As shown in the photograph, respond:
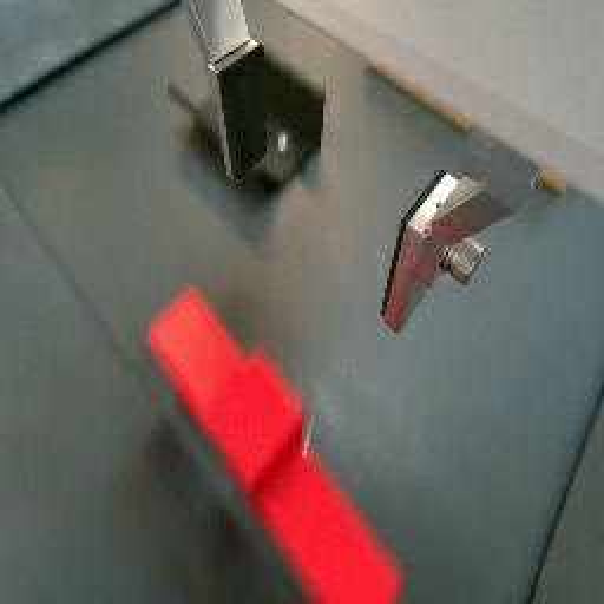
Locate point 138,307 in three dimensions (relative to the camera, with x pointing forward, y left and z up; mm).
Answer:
(291, 125, -4)

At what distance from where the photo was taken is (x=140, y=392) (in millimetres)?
252

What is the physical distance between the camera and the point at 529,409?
0.860 ft

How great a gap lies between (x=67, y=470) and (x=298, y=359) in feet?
0.499

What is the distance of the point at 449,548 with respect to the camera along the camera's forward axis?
226 mm

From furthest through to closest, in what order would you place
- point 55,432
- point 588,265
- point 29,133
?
1. point 29,133
2. point 588,265
3. point 55,432

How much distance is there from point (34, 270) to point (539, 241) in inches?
16.42

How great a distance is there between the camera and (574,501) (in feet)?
0.747

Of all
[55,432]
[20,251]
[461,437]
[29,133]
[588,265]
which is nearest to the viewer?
[55,432]

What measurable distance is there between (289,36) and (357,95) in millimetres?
113

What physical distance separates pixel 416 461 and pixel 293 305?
0.123 m

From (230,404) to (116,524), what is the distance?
0.278 ft

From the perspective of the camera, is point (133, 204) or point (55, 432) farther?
point (133, 204)

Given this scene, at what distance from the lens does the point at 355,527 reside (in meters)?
0.168

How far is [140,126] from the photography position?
376 mm

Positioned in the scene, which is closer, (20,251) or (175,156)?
(20,251)

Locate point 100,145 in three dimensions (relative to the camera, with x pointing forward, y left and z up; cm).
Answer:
(36.3, 19.4, 11.7)

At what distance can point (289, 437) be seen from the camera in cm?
15.5

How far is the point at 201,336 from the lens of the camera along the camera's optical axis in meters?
0.205

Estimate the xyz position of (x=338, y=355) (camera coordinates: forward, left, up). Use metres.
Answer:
(0.277, -0.033, -0.030)

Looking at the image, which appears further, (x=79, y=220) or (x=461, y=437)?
(x=79, y=220)

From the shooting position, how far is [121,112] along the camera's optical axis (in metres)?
0.384
